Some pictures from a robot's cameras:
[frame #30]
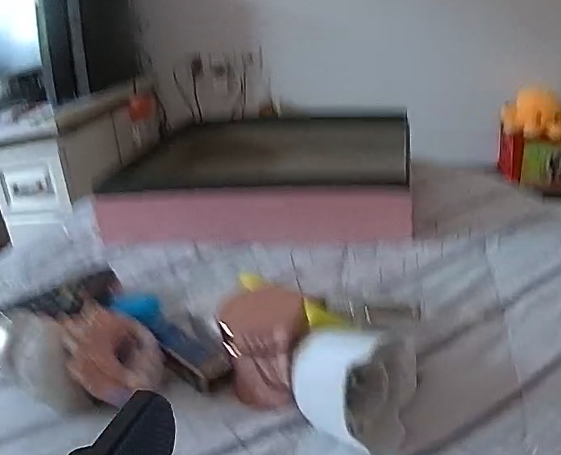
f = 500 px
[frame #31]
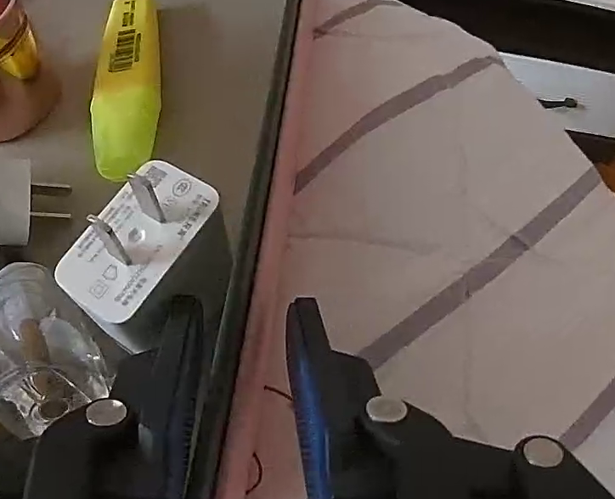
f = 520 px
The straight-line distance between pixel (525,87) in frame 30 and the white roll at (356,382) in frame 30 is 138cm.
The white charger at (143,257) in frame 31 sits 11cm from the camera.
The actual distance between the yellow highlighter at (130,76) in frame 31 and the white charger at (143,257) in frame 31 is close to 10cm.
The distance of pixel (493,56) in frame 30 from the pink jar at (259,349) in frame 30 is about 135cm.
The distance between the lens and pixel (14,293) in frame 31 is 12cm.
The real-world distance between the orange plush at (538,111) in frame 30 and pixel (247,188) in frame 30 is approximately 106cm.
